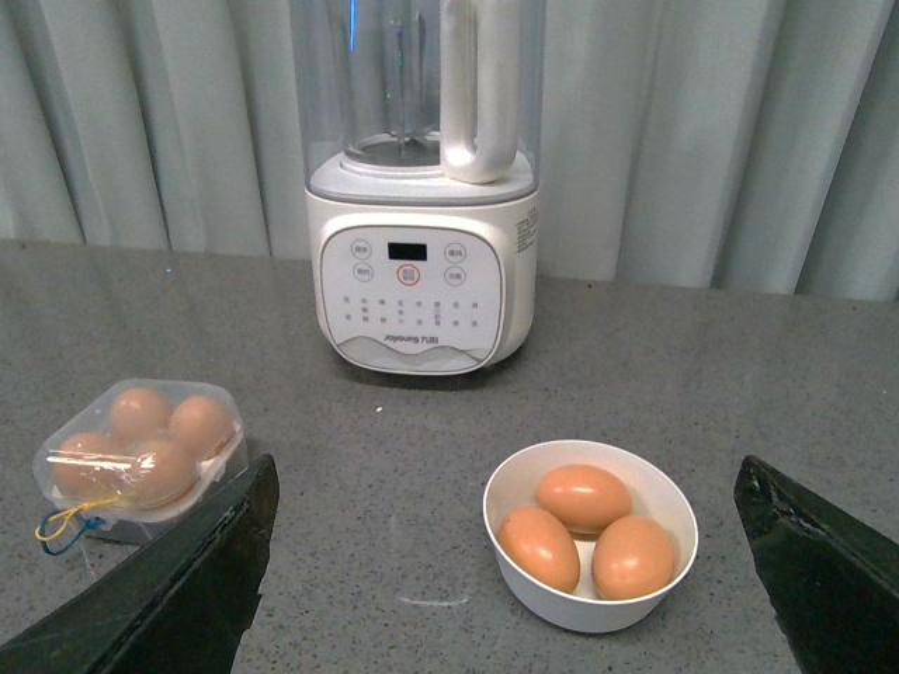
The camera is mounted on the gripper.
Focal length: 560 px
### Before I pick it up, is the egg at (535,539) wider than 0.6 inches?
yep

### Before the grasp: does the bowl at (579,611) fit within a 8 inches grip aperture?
yep

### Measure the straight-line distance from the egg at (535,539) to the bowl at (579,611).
approx. 1.7 inches

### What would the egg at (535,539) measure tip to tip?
approx. 2.0 inches

